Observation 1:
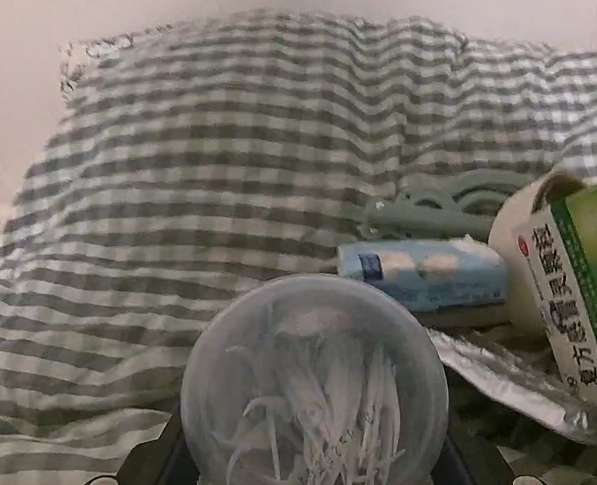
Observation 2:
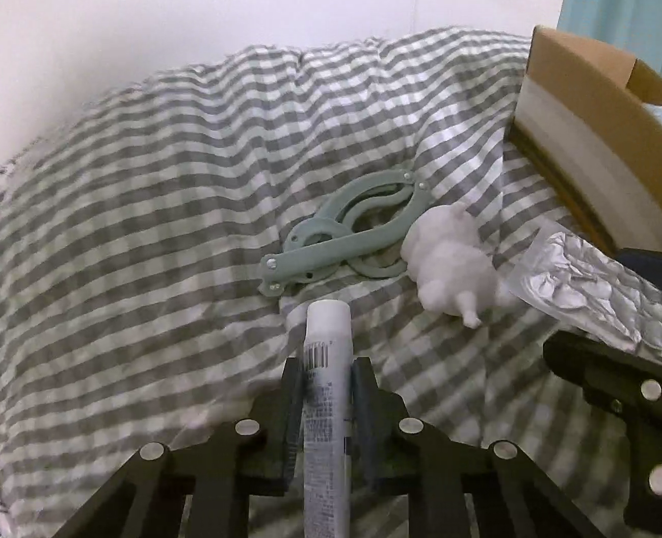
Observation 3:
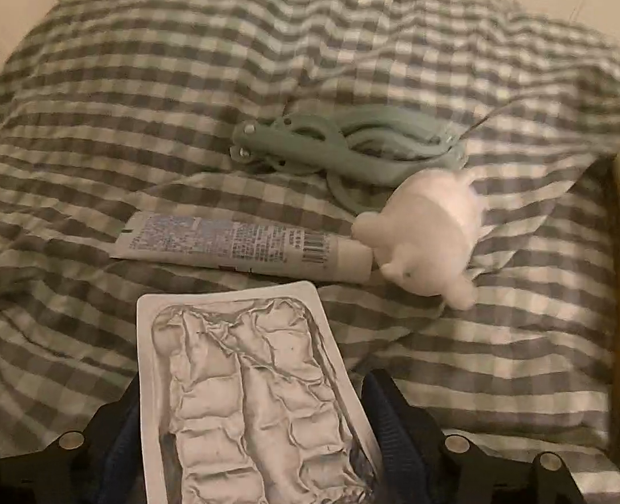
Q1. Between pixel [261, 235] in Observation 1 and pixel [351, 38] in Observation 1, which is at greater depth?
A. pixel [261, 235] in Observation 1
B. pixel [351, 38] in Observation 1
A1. B

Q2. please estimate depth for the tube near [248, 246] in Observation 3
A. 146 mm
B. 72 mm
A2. A

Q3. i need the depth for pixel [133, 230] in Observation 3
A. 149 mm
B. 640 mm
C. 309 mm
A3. A

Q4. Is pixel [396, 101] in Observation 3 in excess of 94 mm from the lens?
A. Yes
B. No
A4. A

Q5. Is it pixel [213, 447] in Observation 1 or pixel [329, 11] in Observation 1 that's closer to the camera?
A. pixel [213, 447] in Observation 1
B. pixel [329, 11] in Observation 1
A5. A

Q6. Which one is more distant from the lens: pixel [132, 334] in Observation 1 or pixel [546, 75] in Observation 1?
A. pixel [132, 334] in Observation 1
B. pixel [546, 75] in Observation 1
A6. B

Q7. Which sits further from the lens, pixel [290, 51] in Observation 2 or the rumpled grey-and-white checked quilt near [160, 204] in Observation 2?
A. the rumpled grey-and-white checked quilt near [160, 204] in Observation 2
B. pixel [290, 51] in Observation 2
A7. B

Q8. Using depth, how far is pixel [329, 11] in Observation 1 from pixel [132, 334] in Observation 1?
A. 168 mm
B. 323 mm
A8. B

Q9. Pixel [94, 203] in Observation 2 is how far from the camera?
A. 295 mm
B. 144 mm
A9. B

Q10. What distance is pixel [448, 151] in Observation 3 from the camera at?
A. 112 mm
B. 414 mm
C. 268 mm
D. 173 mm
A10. D

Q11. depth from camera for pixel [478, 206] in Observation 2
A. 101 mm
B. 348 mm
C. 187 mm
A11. C

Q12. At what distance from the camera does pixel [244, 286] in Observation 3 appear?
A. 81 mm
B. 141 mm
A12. B

